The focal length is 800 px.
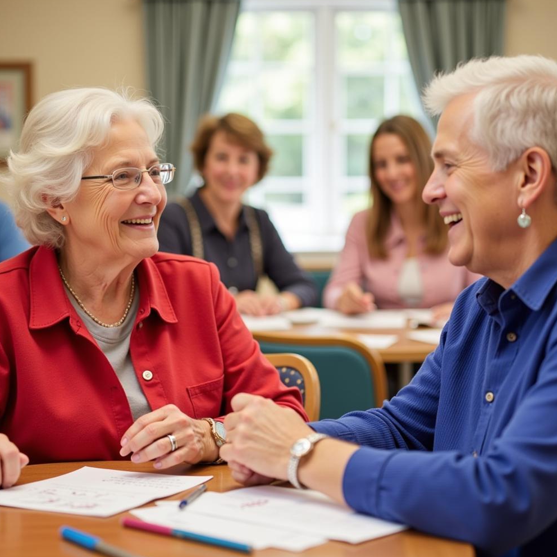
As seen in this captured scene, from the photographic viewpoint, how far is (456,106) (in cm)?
132

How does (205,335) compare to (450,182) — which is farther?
(205,335)

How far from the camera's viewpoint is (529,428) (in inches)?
40.9

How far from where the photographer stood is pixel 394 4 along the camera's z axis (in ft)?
19.0

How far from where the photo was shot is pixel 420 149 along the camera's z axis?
3.87m

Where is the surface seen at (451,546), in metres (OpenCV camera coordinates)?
(0.22, 0.34, 1.01)

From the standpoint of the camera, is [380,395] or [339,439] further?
[380,395]

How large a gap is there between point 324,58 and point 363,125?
57 cm

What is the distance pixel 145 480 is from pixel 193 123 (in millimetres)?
4626

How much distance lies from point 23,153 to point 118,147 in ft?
0.70

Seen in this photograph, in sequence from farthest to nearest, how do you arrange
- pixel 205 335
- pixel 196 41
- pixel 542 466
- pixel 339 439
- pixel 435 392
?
1. pixel 196 41
2. pixel 205 335
3. pixel 435 392
4. pixel 339 439
5. pixel 542 466

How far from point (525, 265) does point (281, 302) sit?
7.76 ft

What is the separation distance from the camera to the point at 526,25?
19.0 feet

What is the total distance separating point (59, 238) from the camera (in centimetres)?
181

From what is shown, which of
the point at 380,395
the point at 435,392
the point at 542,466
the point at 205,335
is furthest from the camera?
the point at 380,395

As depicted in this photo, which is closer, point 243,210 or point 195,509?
point 195,509

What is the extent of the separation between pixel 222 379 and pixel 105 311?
0.98 ft

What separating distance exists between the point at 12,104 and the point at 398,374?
13.0ft

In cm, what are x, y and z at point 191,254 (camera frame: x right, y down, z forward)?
(-41, -11, 378)

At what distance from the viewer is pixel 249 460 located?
122 centimetres

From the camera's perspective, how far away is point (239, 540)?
1032 mm

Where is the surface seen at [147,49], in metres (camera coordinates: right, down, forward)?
(-0.92, -1.61, 5.62)

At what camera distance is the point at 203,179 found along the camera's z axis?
4.07 m
